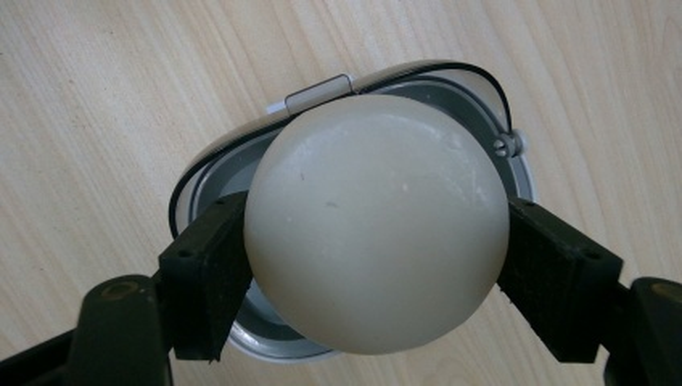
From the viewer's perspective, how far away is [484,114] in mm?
136

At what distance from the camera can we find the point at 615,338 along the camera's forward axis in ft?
0.214

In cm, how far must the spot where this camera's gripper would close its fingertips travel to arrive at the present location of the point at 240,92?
9.3

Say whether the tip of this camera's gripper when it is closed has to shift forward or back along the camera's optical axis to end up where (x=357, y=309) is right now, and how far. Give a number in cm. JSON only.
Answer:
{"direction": "back", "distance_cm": 3.4}

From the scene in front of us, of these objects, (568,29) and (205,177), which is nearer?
(205,177)

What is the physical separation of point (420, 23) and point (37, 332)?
9.33 inches

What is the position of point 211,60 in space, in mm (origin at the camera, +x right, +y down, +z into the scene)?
(-60, -61, 161)

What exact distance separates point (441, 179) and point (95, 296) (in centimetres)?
7.0

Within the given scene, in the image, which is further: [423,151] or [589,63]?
[589,63]

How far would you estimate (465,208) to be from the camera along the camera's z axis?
0.076m

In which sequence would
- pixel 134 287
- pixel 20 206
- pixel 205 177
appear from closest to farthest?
pixel 134 287
pixel 205 177
pixel 20 206

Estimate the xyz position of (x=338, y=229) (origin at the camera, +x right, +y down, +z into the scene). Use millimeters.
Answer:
(0, 8, 75)

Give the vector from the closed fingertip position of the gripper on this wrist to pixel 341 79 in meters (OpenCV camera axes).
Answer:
(-0.008, -0.059, 0.050)

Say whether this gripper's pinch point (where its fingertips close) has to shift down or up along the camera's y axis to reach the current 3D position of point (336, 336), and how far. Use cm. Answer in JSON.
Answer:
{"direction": "down", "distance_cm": 2.7}

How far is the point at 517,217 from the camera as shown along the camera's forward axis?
84 mm

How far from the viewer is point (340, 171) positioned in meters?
0.074

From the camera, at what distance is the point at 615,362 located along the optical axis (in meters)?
0.065

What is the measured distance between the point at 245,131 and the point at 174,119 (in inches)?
1.32

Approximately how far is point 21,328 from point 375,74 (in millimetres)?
208

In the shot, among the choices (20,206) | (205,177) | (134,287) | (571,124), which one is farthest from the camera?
(571,124)

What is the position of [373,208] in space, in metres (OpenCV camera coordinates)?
(0.007, 0.003, 0.074)

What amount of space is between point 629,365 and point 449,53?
14.6 centimetres

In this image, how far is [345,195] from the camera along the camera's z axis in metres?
0.074

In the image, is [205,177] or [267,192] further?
[205,177]

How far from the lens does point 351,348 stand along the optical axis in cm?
8.2

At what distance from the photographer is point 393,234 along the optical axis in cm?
7.5
